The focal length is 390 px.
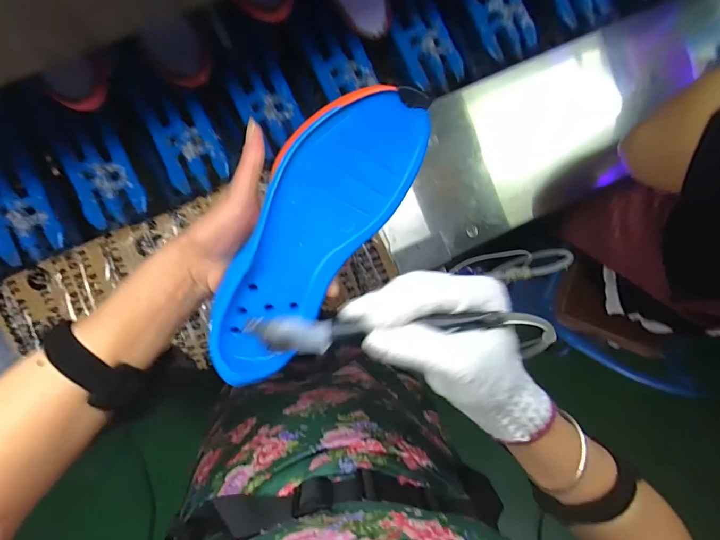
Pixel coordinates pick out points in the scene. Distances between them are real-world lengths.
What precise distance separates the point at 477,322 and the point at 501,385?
0.042 m

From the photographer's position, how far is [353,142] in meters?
0.287

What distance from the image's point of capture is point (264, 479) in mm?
335

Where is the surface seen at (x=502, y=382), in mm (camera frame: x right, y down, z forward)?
(92, 72, 249)

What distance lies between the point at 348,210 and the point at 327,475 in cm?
22.5

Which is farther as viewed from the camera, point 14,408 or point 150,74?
point 150,74

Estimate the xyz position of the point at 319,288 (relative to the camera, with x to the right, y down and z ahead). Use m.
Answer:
(-0.031, 0.015, 0.301)

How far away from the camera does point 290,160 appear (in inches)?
11.09

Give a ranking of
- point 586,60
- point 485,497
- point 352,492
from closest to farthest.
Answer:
1. point 352,492
2. point 485,497
3. point 586,60

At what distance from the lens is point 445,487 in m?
0.356

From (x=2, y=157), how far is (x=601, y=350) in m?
1.388

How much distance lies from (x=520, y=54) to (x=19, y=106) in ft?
2.655

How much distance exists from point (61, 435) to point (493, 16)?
2.583ft

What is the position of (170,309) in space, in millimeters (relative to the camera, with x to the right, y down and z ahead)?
(-145, 30, 298)

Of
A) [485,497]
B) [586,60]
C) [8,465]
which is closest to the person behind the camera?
[8,465]

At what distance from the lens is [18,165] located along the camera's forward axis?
59.9 centimetres

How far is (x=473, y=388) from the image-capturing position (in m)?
0.241

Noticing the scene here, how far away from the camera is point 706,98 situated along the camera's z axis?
0.455 metres

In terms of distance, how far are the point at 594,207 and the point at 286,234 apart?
71.4 centimetres

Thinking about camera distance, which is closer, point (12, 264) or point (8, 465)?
point (8, 465)

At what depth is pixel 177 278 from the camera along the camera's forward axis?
0.297 meters

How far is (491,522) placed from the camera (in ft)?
1.244

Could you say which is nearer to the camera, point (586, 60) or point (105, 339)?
point (105, 339)
